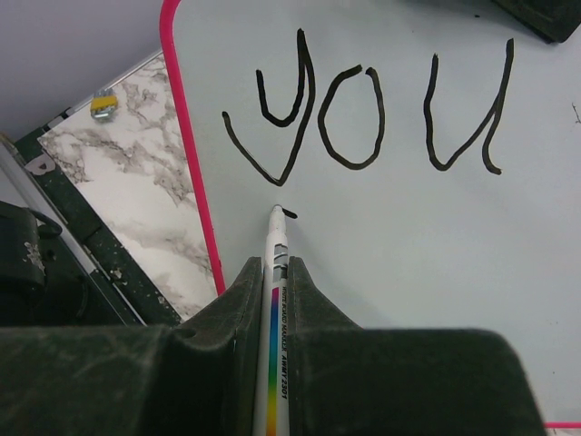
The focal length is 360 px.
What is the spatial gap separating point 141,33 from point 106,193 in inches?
10.59

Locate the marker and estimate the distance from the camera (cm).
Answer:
(276, 263), 13.7 cm

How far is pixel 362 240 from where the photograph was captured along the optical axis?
0.190m

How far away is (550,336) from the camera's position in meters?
0.219

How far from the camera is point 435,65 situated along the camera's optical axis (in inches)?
5.94

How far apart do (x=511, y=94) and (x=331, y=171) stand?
8.5 cm

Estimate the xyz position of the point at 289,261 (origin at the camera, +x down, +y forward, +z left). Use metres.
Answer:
(0.016, 0.141, 0.002)

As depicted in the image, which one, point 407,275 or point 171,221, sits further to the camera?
point 171,221

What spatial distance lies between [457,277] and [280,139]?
0.125 metres

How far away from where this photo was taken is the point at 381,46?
149mm

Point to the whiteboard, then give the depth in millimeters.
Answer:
(408, 273), 198 millimeters

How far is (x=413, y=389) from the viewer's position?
0.033m

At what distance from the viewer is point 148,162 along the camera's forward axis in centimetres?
42.5

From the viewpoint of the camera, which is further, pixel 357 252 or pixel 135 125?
pixel 135 125

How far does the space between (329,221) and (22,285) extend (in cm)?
22.2

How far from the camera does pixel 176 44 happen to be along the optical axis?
15.2 cm

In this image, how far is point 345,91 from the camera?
0.515 feet

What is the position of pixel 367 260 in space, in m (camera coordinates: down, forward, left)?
(0.022, 0.195, -0.041)

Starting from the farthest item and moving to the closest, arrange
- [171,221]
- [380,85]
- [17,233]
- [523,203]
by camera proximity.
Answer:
[171,221] → [17,233] → [523,203] → [380,85]
